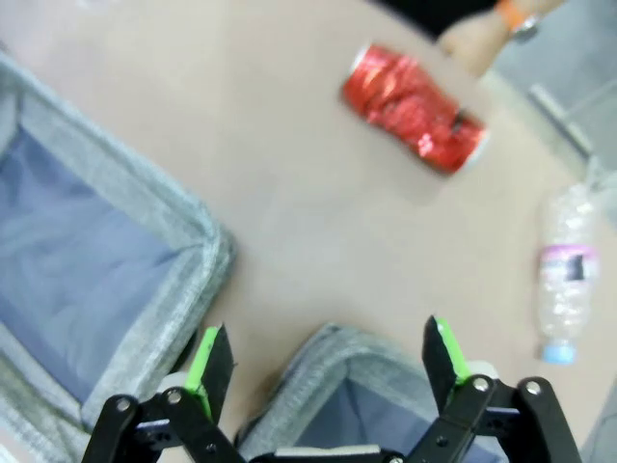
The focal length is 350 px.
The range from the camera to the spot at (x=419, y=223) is 28.7 cm.
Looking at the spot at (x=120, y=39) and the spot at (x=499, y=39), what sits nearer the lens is the spot at (x=120, y=39).
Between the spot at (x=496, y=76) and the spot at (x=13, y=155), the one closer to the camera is the spot at (x=13, y=155).
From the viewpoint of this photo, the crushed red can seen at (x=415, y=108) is 25.6 cm away.
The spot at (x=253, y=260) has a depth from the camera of 26.7 cm.
